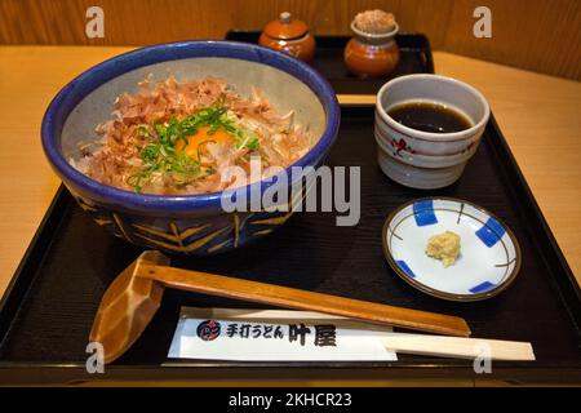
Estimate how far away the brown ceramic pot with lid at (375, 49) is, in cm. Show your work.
Opposite edges: (343, 52), (399, 52)
Real size across the line of sight ≈ 5.5 cm
Apparent size = 399 - 343 = 56 px
Focal length ≈ 410 px
Depth = focal length · real size / apparent size = 410 · 5.5 / 56 = 40.3 cm
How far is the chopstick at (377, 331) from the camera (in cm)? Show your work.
Opposite edges: (183, 333), (533, 346)
Real size across the line of sight ≈ 18.7 cm
Apparent size = √((533 - 183)² + (346 - 333)²) = 350 px
Depth = focal length · real size / apparent size = 410 · 18.7 / 350 = 21.9 cm
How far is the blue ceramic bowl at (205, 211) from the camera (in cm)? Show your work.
Opposite edges: (40, 134), (337, 134)
Real size across the line of sight ≈ 18.5 cm
Apparent size = 337 - 40 = 297 px
Depth = focal length · real size / apparent size = 410 · 18.5 / 297 = 25.5 cm
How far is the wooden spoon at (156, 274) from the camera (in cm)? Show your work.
Opposite edges: (88, 341), (450, 315)
Real size across the line of sight ≈ 19.8 cm
Apparent size = √((450 - 88)² + (341 - 315)²) = 363 px
Depth = focal length · real size / apparent size = 410 · 19.8 / 363 = 22.4 cm
